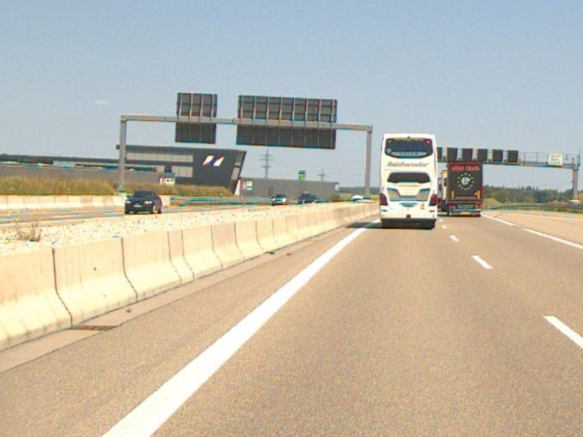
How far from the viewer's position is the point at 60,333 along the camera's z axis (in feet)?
50.7

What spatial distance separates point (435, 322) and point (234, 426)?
793cm

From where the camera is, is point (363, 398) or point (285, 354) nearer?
point (363, 398)

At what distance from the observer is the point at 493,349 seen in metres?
14.0

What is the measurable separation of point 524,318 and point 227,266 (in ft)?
38.9

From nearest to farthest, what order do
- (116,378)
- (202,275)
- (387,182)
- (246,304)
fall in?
(116,378)
(246,304)
(202,275)
(387,182)

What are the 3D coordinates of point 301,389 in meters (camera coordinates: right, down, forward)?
(0.08, 1.26, 11.09)

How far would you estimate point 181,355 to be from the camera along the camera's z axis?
1327cm

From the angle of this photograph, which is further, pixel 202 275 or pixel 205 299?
pixel 202 275

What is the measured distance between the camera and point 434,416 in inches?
383

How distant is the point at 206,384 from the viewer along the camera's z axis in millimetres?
11338

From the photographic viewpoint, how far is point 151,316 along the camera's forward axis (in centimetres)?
1743

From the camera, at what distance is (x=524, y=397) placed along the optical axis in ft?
34.9

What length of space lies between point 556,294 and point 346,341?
25.7 ft

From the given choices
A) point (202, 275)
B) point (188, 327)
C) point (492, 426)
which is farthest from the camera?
point (202, 275)

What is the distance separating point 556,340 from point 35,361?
5.43 m

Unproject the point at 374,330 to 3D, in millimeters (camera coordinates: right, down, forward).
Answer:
(929, 1193, 15897)

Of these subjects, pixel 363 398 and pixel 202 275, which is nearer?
pixel 363 398

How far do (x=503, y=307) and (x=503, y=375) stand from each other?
7.21 meters

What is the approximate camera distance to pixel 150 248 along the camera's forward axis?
21.6 m

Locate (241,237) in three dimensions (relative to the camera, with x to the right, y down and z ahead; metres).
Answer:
(-1.11, 0.40, 32.07)

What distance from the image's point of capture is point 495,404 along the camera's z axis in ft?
33.6

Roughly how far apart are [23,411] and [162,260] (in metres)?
12.6
